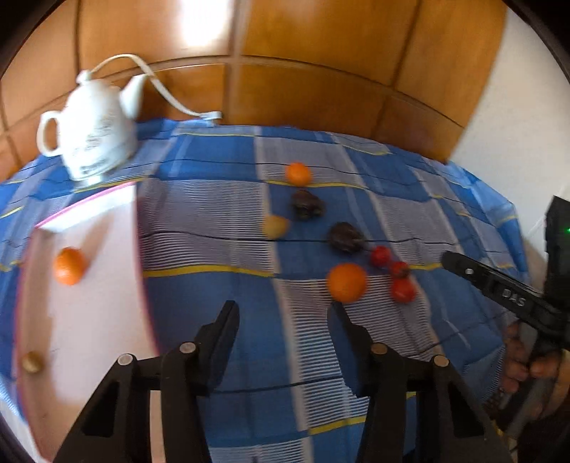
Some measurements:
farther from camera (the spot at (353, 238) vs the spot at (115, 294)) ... The spot at (353, 238).
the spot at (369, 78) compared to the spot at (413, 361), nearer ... The spot at (413, 361).
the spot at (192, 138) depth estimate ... 353 millimetres.
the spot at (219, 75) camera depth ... 339 millimetres.
